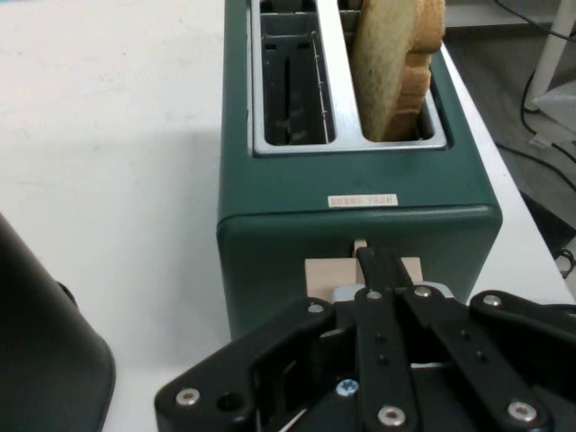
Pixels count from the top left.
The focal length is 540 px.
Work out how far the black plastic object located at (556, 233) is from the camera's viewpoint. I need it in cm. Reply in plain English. The estimated depth of the black plastic object located at (556, 233) from the camera is 104.3 centimeters.
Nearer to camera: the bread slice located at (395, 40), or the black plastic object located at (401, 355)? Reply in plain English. Of the two, the bread slice located at (395, 40) and the black plastic object located at (401, 355), the one nearest the camera is the black plastic object.
